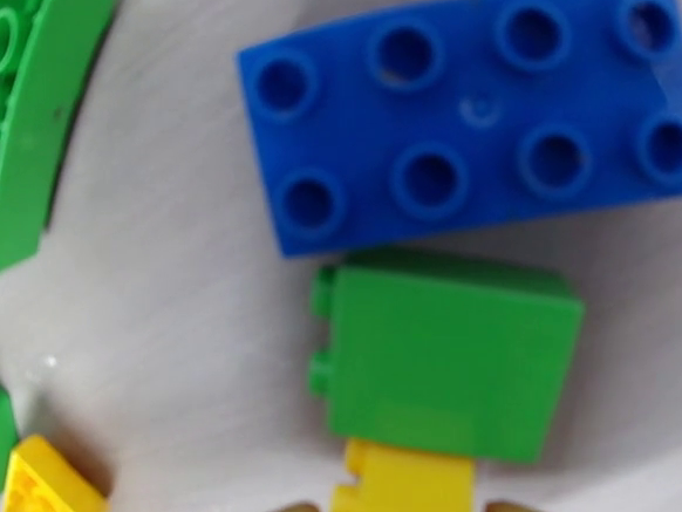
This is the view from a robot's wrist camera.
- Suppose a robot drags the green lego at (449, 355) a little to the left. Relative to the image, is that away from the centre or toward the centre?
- toward the centre
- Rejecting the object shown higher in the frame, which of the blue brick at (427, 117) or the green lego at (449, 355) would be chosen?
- the green lego
